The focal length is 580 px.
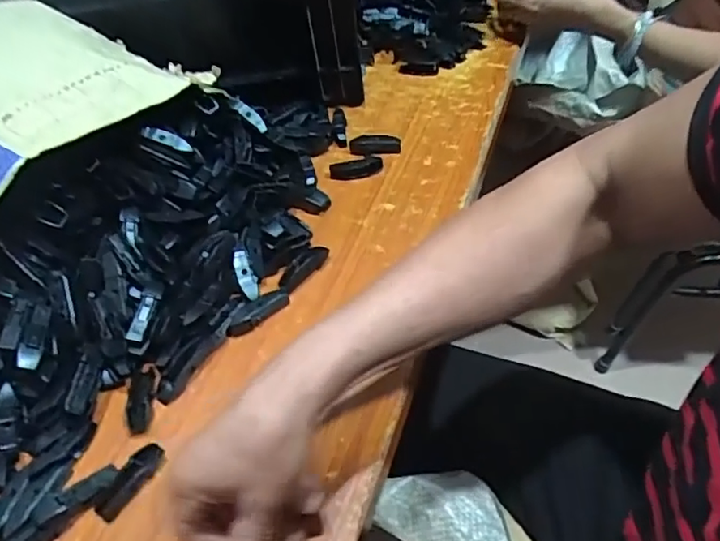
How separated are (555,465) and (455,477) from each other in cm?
8.2

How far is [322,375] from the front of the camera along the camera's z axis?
324 millimetres

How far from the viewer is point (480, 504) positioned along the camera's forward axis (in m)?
0.461

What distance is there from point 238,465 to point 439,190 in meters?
0.327

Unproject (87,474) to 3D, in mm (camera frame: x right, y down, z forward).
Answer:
(-186, 139, 408)

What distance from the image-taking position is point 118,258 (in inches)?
18.23

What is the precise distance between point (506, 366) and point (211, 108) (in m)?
0.366

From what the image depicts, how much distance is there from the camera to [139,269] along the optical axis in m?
0.470

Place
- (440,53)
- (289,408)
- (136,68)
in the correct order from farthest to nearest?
(440,53) > (136,68) > (289,408)

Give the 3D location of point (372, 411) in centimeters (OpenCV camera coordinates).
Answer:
(0.9, 10.0, 41.9)

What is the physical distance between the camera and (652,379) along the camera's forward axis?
1036 millimetres

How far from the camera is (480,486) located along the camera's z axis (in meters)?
0.472

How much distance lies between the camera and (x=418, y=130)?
606 mm

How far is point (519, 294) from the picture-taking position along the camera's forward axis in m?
0.343

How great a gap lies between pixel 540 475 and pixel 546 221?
25.9 cm

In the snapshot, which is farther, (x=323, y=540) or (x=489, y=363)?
(x=489, y=363)

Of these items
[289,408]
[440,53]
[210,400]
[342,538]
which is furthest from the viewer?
[440,53]

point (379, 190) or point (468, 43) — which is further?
point (468, 43)

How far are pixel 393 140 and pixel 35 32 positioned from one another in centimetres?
33.9

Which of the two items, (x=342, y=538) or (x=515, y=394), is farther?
(x=515, y=394)

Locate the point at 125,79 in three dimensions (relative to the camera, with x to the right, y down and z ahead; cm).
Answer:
(-20.2, -16.5, 49.6)

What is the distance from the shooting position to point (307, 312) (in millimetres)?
477

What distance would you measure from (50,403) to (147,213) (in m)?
0.161
